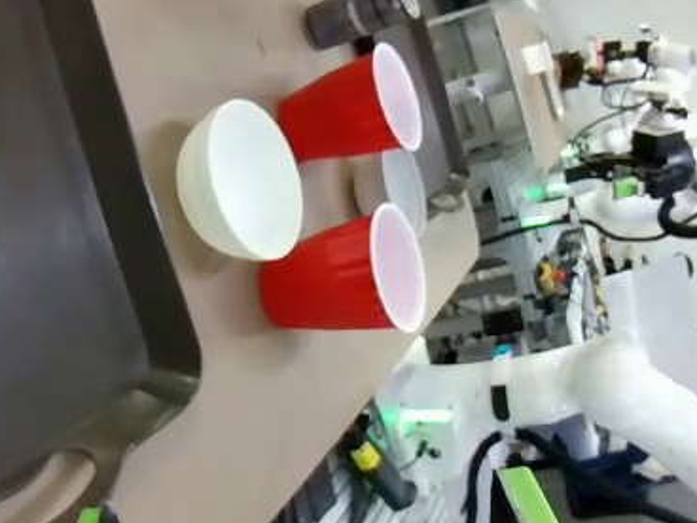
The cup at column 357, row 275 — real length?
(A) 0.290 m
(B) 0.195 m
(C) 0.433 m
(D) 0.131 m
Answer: (D)
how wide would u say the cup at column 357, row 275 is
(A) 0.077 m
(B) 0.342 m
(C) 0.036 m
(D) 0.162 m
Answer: (A)
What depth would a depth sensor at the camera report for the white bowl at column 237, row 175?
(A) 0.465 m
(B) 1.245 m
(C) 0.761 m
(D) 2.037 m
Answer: (A)
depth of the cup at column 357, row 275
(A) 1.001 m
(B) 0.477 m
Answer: (B)
